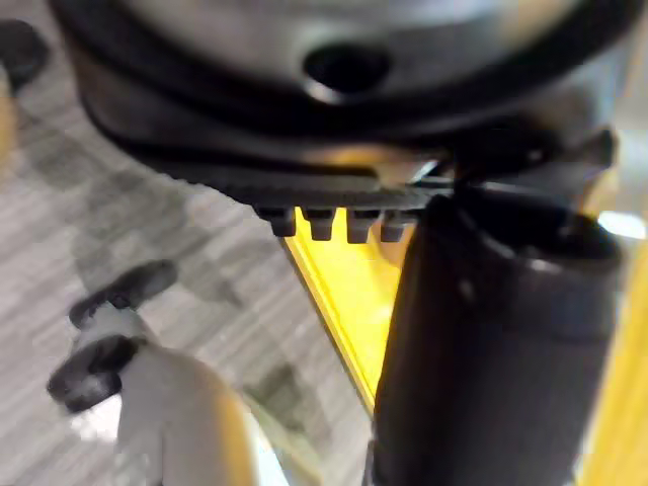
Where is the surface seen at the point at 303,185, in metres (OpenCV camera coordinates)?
(-0.007, -0.015, 0.063)

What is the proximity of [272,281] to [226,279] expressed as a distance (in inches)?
6.45

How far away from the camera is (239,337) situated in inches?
33.58

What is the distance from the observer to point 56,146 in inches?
20.19

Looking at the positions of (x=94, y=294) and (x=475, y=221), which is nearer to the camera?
(x=475, y=221)

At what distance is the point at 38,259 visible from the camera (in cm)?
52.6

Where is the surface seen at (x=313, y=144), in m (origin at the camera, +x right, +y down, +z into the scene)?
(-0.004, -0.019, 0.050)

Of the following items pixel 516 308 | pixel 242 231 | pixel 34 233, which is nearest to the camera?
pixel 516 308

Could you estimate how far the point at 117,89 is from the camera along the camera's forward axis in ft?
0.142

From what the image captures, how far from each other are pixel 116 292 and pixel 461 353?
0.705m

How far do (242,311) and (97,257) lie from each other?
0.354 m

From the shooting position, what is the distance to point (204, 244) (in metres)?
0.676

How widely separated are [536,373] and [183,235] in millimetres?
695

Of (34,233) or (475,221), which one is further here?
(34,233)

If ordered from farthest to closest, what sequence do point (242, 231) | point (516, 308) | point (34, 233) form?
1. point (242, 231)
2. point (34, 233)
3. point (516, 308)

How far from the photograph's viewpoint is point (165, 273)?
2.090ft

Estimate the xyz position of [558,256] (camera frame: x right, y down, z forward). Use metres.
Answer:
(0.030, 0.000, 0.040)

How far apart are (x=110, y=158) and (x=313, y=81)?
0.672 metres

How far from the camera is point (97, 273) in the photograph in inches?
22.61

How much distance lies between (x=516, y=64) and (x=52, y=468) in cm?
89.1

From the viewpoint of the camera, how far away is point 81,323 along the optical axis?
1.873ft

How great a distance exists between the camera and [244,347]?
0.882m
